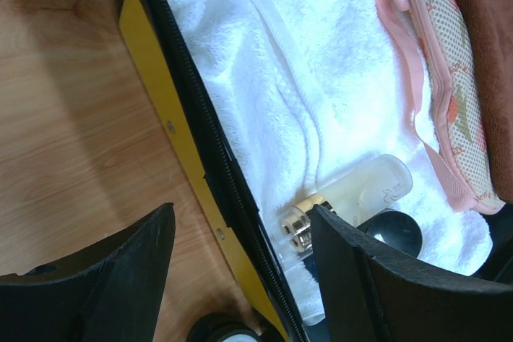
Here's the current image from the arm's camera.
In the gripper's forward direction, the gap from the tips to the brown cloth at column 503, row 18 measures 18.7 centimeters.
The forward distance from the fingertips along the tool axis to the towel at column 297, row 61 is 9.7 centimeters.
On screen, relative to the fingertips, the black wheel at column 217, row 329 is lower.
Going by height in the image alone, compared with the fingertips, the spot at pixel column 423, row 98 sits higher.
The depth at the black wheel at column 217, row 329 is 24.7 centimeters.
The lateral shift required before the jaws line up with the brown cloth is 22.1 centimeters right.
